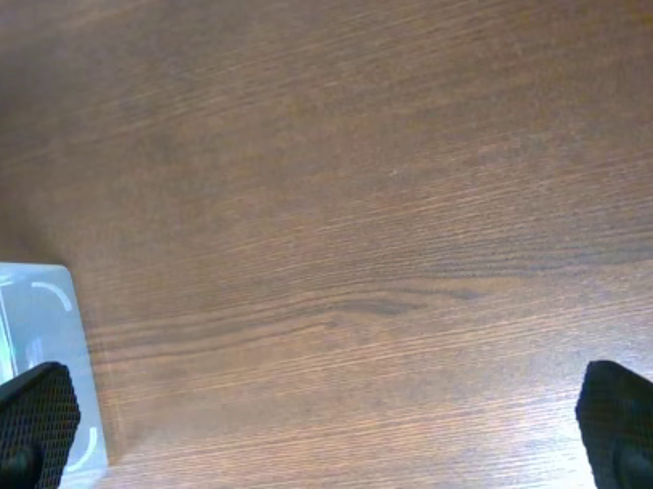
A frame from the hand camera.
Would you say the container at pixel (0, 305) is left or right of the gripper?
Left
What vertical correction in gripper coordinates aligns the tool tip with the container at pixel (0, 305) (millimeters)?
Down by 116 millimeters
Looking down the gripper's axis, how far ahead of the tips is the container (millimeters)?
182 millimeters
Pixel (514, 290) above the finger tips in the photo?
Yes
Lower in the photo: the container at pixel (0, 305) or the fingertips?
The fingertips
